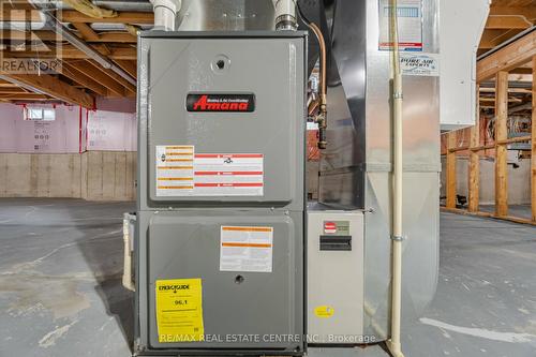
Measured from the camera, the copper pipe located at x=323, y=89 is 38.3 inches away.
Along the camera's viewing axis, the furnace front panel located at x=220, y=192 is 33.0 inches out.
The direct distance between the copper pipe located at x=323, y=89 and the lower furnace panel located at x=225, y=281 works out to 24.8 inches.
